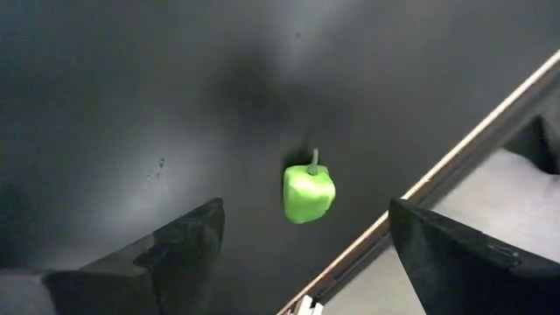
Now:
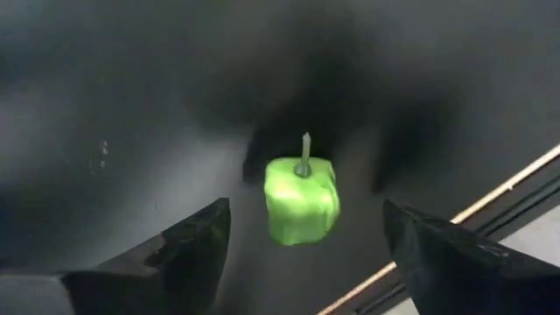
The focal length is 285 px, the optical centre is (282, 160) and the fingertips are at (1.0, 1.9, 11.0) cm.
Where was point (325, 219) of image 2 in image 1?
[326, 202]
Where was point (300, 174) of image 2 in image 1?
[311, 173]
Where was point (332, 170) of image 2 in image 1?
[330, 168]
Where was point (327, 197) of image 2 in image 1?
[329, 186]
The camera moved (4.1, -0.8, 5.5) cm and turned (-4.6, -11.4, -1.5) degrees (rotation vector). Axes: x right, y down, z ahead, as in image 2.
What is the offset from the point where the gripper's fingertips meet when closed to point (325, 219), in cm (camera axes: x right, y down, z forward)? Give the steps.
Same point in image 1: (326, 202)
Lens distortion: small
Corrected for the turn = (326, 202) rotated by (4.6, 11.4, 1.5) degrees = (385, 182)
Parallax in x = 385 - 325 = 60 px
Pixels from centre = 385 - 282 = 103 px
Depth = (focal length × move right - pixels from centre × move ahead) / parallax = (285 × 4.1 - 103 × 5.5) / 60 = (1168.5 - 566.5) / 60 = 602 / 60 = 10.0 cm
Right of the camera = (x - centre x) × depth / focal length = (325 - 282) × 10.0 / 285 = 1.5 cm
Down from the camera = (y - centre y) × depth / focal length = (219 - 160) × 10.0 / 285 = 2.1 cm
Offset = (right, down, depth) - fingertips = (1.5, 2.1, 10.0) - (1.0, 1.9, 11.0) = (0.5, 0.2, -1.0) cm
Between the fingers? yes
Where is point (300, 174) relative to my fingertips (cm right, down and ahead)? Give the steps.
Same point in image 1: (311, 173)
Lens distortion: small
Corrected for the turn = (311, 173) rotated by (4.6, 11.4, 1.5) degrees = (370, 152)
Parallax in x = 370 - 300 = 70 px
Pixels from centre = 370 - 282 = 88 px
Depth = (focal length × move right - pixels from centre × move ahead) / parallax = (285 × 4.1 - 88 × 5.5) / 70 = (1168.5 - 484) / 70 = 684.5 / 70 = 9.8 cm
Right of the camera = (x - centre x) × depth / focal length = (300 - 282) × 9.8 / 285 = 0.6 cm
Down from the camera = (y - centre y) × depth / focal length = (174 - 160) × 9.8 / 285 = 0.5 cm
Offset = (right, down, depth) - fingertips = (0.6, 0.5, 9.8) - (1.0, 1.9, 11.0) = (-0.4, -1.4, -1.2) cm
Between the fingers? maybe
